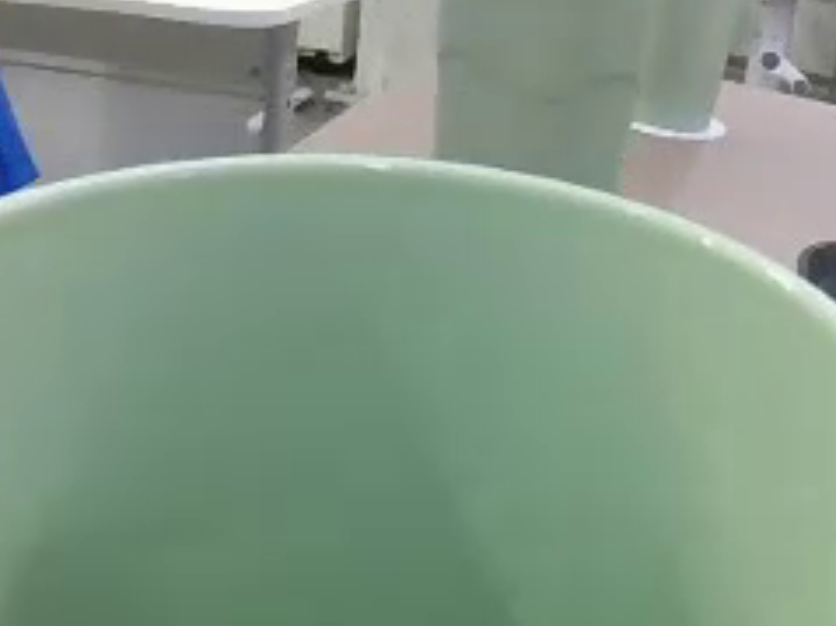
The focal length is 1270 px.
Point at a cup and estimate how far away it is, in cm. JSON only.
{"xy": [547, 5], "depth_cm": 41.2}
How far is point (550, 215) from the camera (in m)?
0.107
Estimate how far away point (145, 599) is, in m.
0.122
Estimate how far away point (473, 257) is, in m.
0.111
